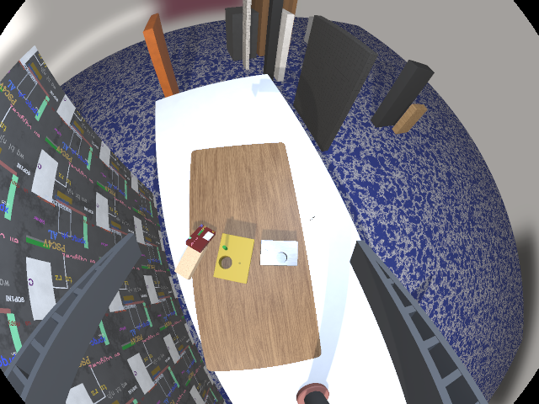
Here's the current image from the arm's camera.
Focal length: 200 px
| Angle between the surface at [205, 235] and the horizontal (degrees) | 33 |
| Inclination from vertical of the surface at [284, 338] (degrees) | 90 |
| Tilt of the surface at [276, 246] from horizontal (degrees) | 0 |
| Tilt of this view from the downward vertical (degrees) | 22 |
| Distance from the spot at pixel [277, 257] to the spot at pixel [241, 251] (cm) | 9.3 |
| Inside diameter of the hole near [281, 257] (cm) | 2.7 |
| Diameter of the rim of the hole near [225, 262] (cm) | 3.2 |
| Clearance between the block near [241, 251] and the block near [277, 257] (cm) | 1.6 |
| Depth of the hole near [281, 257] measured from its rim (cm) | 1.5 |
